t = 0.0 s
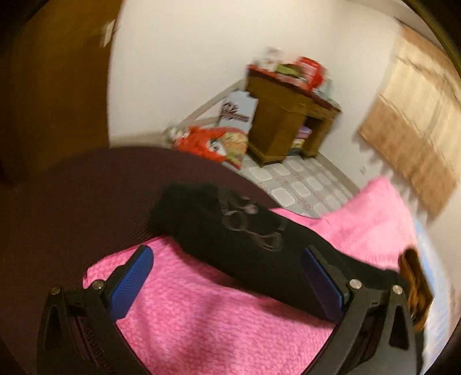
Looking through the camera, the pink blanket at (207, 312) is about 153 millimetres away.
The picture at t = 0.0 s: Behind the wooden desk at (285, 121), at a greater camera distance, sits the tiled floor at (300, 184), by 277 millimetres.
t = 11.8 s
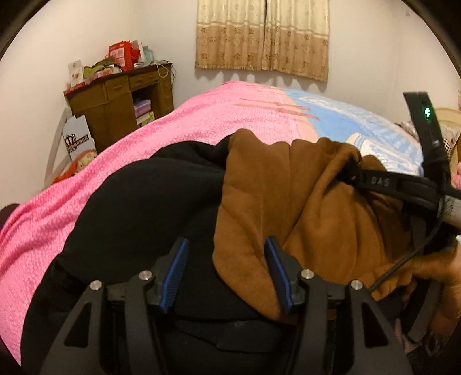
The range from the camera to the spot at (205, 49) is 1370 millimetres.
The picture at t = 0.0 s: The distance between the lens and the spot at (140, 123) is 1144 millimetres.
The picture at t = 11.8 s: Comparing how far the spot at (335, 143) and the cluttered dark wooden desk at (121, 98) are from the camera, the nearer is the spot at (335, 143).
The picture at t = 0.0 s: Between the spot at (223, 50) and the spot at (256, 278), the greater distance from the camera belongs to the spot at (223, 50).
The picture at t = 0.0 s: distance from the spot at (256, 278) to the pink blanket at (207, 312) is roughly 62 millimetres
